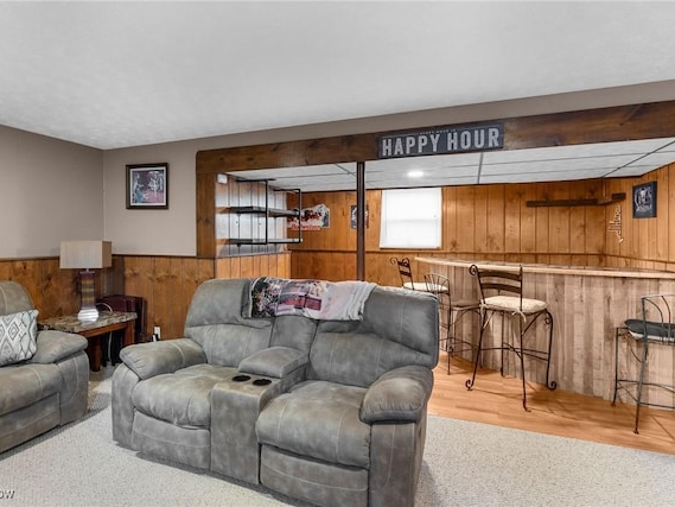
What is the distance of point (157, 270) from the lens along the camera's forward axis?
4.60 meters

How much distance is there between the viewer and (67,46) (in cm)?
225

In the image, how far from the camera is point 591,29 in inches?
84.1

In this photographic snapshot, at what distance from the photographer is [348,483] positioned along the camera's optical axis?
1938 mm

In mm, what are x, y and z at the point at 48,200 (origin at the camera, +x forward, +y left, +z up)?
(4111, 3023, 556)

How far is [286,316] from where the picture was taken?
9.63ft

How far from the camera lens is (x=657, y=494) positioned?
223 cm

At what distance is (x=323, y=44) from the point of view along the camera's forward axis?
89.3 inches

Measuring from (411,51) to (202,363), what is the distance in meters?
2.53

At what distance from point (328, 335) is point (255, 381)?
25.1 inches

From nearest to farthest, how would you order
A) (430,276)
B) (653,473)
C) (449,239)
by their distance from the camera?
(653,473) < (430,276) < (449,239)

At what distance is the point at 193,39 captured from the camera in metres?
2.20

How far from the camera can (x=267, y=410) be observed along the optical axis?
2147 millimetres

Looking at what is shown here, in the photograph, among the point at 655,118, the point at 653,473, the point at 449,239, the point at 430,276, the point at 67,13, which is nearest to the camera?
the point at 67,13

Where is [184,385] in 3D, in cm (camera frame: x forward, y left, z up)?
(243, 94, -81)

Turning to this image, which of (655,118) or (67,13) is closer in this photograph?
(67,13)

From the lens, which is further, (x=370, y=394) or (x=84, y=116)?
(x=84, y=116)

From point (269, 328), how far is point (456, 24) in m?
2.23

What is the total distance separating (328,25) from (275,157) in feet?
6.71

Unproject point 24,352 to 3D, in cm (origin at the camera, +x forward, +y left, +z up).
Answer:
(283, 225, -71)

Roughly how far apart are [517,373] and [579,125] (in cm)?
232

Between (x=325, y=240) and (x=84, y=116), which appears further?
(x=325, y=240)

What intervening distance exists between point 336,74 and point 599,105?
6.42 feet
